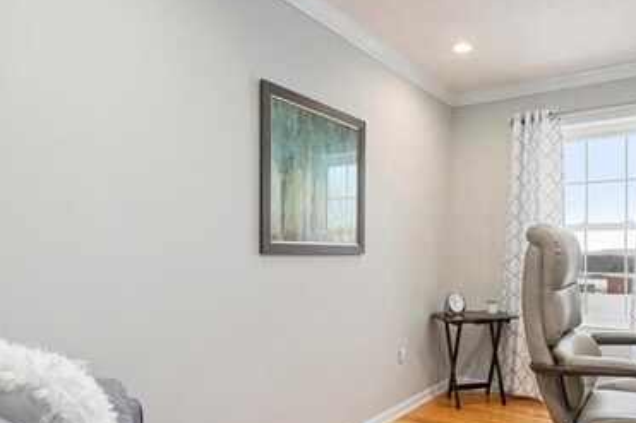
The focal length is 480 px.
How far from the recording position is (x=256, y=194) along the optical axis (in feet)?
7.64

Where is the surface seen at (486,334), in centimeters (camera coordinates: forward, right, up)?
(359, 136, -99)

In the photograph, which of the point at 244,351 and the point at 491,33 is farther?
the point at 491,33

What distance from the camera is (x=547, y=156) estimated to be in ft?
11.1

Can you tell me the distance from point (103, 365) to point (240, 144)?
106 centimetres

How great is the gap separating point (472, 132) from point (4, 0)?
3108mm

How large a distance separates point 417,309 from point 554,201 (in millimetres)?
1298

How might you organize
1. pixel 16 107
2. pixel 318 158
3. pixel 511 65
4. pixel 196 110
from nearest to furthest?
pixel 16 107 < pixel 196 110 < pixel 318 158 < pixel 511 65

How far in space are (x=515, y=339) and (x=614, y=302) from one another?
31.1 inches

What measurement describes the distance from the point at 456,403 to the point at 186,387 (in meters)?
2.08

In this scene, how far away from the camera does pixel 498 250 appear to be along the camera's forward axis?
364cm

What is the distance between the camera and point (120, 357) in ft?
5.93

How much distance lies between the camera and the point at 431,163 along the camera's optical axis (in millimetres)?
3679

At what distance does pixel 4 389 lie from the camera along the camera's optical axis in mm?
695

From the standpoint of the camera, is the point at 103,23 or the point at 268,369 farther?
the point at 268,369

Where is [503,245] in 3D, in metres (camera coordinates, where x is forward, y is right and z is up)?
(3.61, 1.49, -0.27)

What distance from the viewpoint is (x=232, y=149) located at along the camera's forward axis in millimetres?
2254

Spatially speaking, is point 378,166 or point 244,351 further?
point 378,166

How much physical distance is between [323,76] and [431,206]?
1413 mm

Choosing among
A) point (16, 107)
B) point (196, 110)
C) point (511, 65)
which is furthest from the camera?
point (511, 65)

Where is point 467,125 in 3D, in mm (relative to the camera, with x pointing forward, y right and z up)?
(3920, 1262, 712)

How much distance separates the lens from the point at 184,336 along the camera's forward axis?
199 cm

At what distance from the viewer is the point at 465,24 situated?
2.79m
